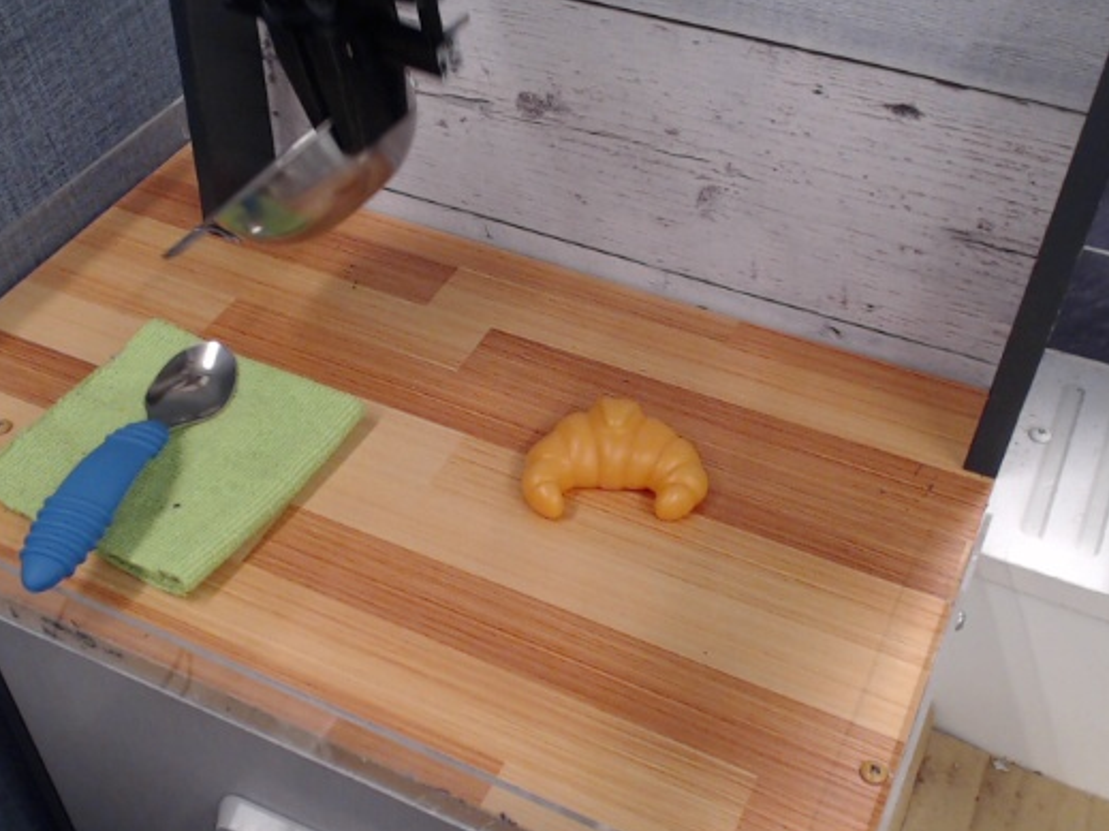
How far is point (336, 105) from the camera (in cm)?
44.0
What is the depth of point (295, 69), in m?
0.425
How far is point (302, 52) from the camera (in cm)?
41.9
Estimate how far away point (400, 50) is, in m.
0.393
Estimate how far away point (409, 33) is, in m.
0.387
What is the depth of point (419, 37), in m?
0.385
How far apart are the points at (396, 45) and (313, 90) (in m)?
0.048
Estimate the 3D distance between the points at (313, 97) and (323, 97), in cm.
0.4
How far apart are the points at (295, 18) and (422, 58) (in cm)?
5.0
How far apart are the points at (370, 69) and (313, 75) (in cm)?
3.1
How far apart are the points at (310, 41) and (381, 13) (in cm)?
3.4
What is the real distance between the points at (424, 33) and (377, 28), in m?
0.019
